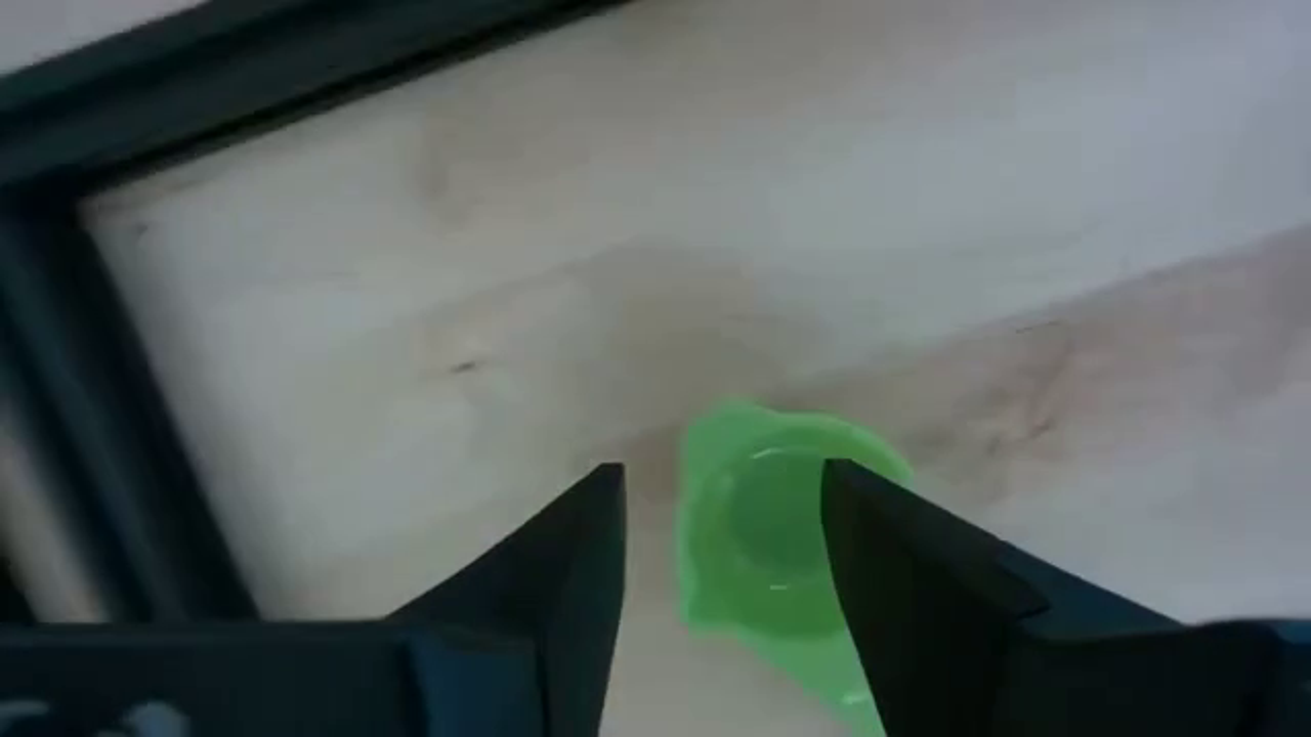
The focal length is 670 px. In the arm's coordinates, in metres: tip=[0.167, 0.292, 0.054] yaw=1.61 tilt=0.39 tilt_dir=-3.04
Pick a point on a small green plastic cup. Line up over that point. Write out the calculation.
Small green plastic cup: pixel (752, 553)
Going straight down, the gripper lands at: (712, 467)
Gap right in the picture ≈ 0.008 m
Gap up in the picture ≈ -0.019 m
Picture right, in the arm's axes = (cos(yaw), sin(yaw)) = (cos(1.61), sin(1.61)) = (-0.039, 0.999)
Picture up, in the arm's axes = (-sin(yaw), cos(yaw)) = (-0.999, -0.039)
Move = gap right × picture right + gap up × picture up = 0.008 × (-0.039, 0.999) + (-0.019) × (-0.999, -0.039) = (0.019, 0.009) m
New position = tip + move = (0.167, 0.292) + (0.019, 0.009) = (0.186, 0.301) m
Distance to move = √(0.019² + 0.009²) = 0.021 m
Lined up before the move (within 0.02 m)? 0.021 ≥ 0.02, so no
